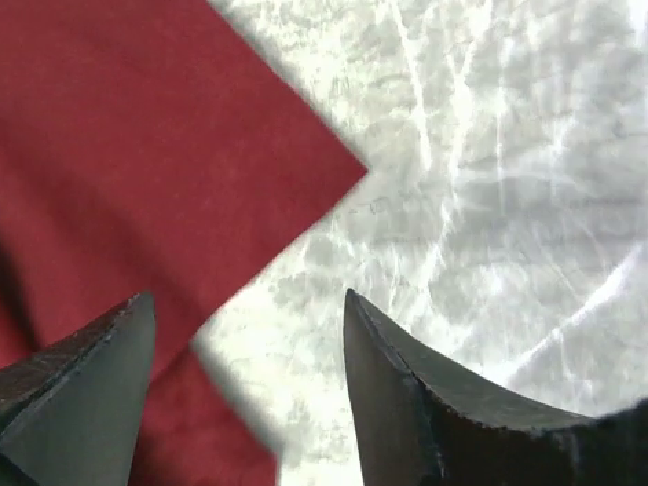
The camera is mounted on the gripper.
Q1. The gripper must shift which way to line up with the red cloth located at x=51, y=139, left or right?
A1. Left

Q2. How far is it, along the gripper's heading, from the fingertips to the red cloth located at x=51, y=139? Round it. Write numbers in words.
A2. Eight centimetres

